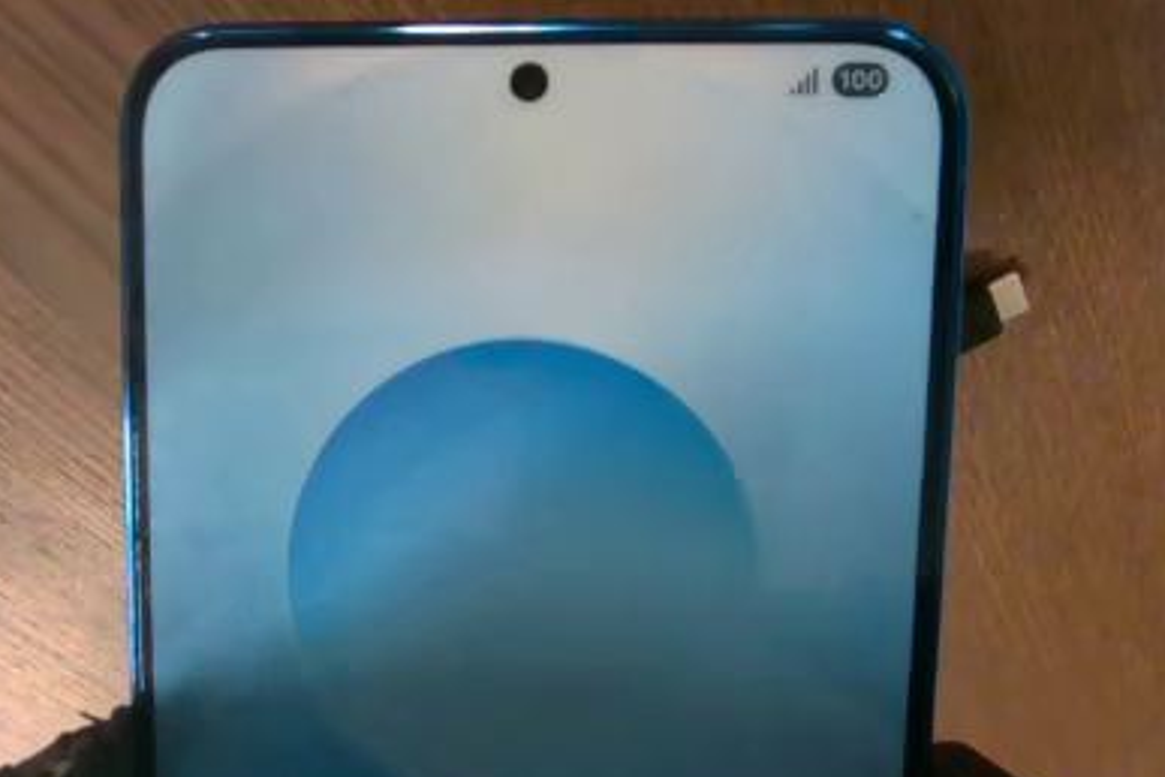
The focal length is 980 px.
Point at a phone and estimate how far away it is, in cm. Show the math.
Location: (546, 281)
Endpoints: (130, 502), (943, 502)
Apparent size = 943 − 130 = 813 px
Real size ≈ 6.7 cm
Distance from the camera = focal length × real size / apparent size = 980 × 6.7 / 813 = 8.1 cm
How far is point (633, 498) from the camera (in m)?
0.08
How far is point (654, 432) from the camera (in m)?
0.08
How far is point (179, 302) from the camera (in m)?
0.08
